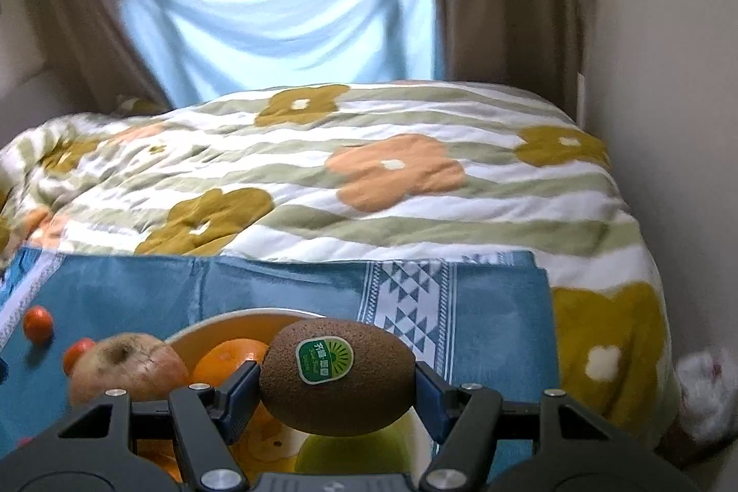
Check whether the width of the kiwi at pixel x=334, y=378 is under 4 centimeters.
nope

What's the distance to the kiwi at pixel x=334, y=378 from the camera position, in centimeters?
~12.0 centimeters

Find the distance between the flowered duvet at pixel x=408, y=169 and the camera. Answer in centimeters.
~73.9 centimeters

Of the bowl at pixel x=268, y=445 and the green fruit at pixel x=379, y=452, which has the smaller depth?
the green fruit

